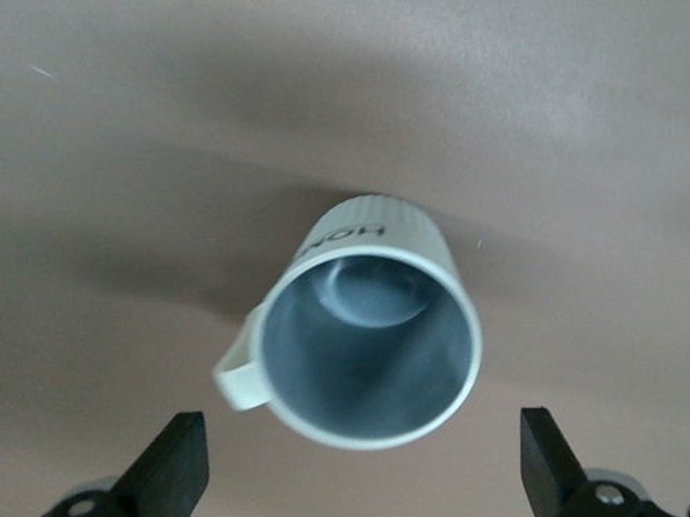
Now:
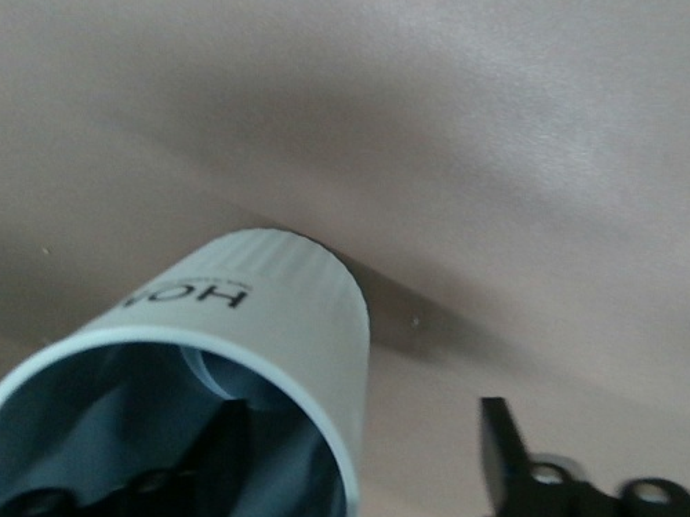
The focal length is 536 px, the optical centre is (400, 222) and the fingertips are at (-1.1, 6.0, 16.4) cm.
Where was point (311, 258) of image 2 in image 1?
[404, 207]
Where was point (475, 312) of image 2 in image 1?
[521, 231]
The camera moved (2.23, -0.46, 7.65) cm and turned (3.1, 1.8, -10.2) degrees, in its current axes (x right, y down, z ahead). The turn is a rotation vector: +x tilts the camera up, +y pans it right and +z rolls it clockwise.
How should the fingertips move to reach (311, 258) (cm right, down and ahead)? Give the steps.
Match in image 1: (404, 207)
Lens distortion: small
Without the rotation = (404, 207) rotated by (-3.1, -1.8, 10.2) degrees = (387, 235)
Disparity in x = 387 − 311 = 76 px
Pixels from centre = 387 − 400 = -13 px
Depth = (focal length × move right − pixels from centre × move ahead) ÷ disparity = (536 × 2.23 − (-13) × 7.65) ÷ 76 = (1195.28 − (-99.45)) ÷ 76 = 1294.73 ÷ 76 = 17.0 cm
Right of the camera = (x − centre x) × depth ÷ focal length = (311 − 400) × 17.0 ÷ 536 = -2.8 cm
Down from the camera = (y − centre y) × depth ÷ focal length = (258 − 222) × 17.0 ÷ 536 = 1.1 cm
From the fingertips = (right, down, depth) − fingertips = (-2.8, 1.1, 17.0) − (-1.1, 6.0, 16.4) = (-1.7, -4.9, 0.6) cm
Would closing now pinch that exact spot? no
